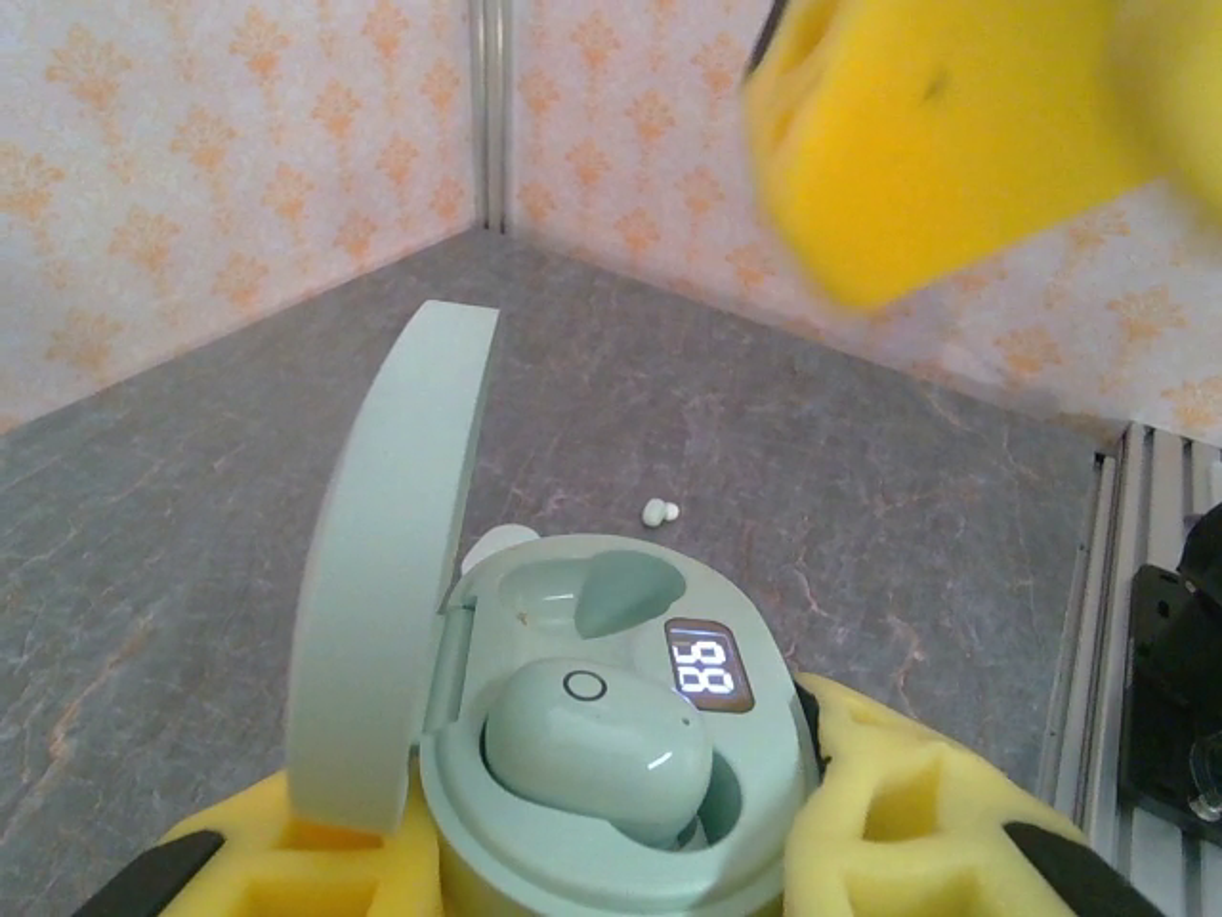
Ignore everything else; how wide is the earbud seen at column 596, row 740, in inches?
0.5 in

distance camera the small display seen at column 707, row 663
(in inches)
3.3 in

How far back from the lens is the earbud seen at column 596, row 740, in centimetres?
6.5 cm

